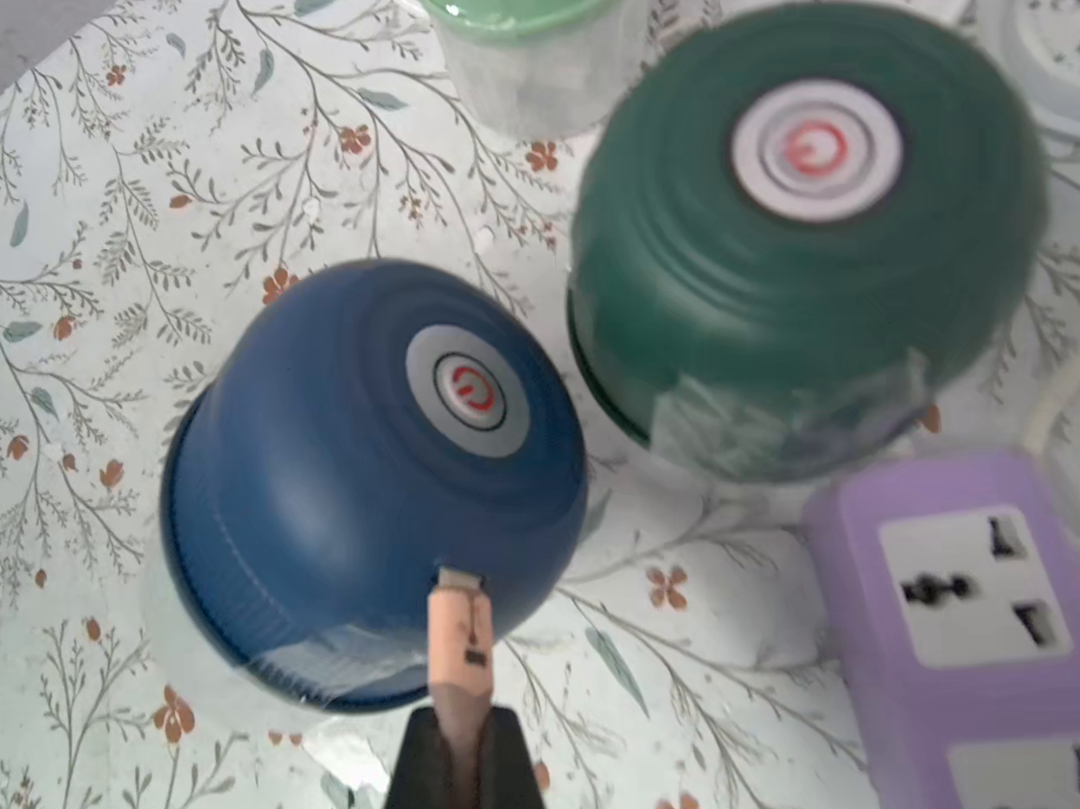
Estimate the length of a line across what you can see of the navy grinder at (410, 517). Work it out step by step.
Actual span ≈ 7.1 cm
Endpoints: (216, 377), (537, 609)
Span in the image = √((537 - 216)² + (609 - 377)²) = 396 px
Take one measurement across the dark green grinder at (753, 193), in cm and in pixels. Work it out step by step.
Actual span ≈ 7.7 cm
Endpoints: (637, 80), (950, 385)
Span in the image = √((950 - 637)² + (385 - 80)²) = 437 px
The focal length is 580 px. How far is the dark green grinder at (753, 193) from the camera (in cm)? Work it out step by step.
Depth = focal length · actual span / span in the image = 580 · 7.7 / 437 = 10.2 cm
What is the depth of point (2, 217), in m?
0.317
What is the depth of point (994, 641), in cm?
14.2
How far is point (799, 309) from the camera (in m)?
0.095
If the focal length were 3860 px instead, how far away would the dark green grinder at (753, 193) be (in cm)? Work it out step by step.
Depth = focal length · actual span / span in the image = 3860 · 7.7 / 437 = 68.0 cm
